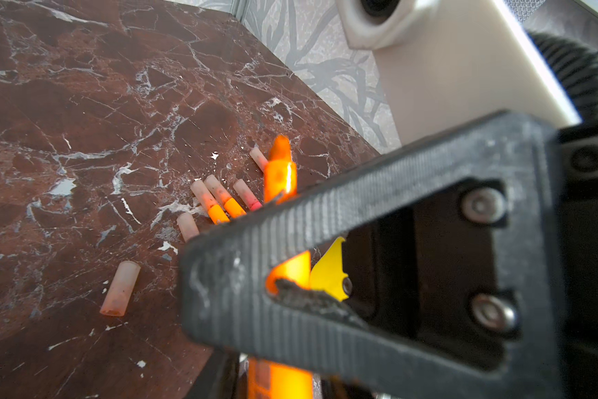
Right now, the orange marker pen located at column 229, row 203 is 7.5 inches from the gripper tips.
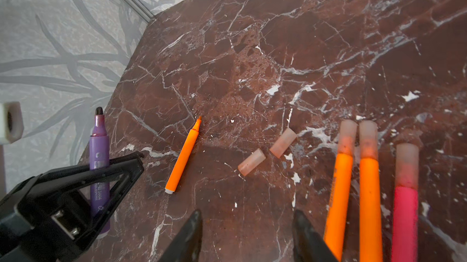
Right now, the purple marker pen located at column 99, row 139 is 6.5 inches from the gripper tips.
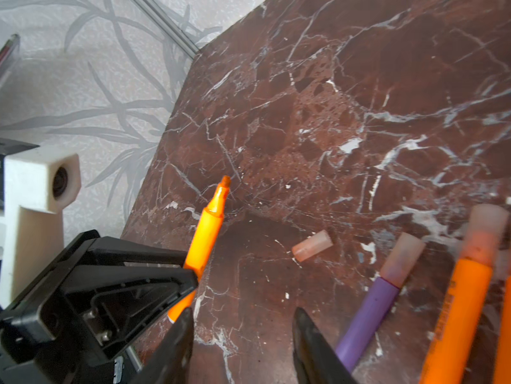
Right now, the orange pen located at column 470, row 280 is 5.7 inches from the gripper tips.
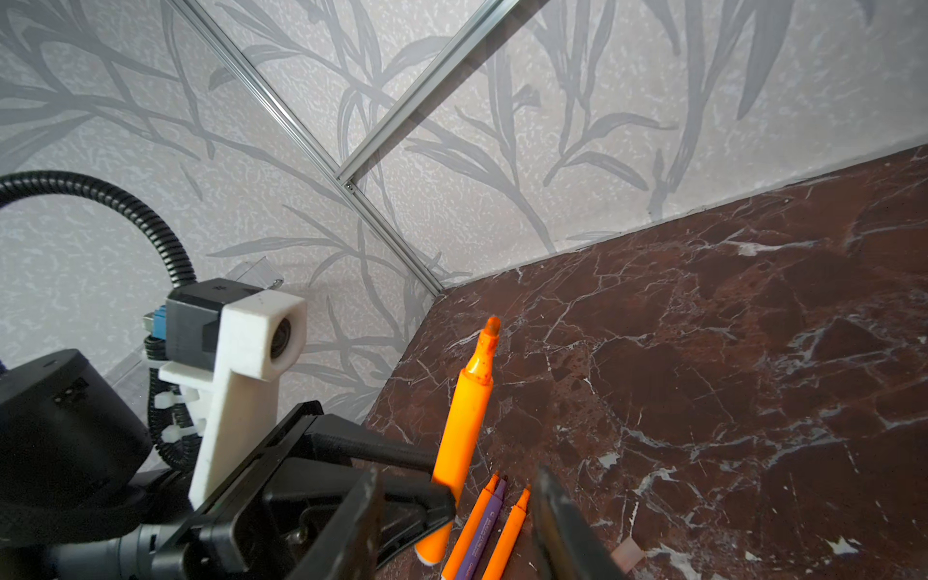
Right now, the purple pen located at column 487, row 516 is 13.3 inches from the gripper tips.
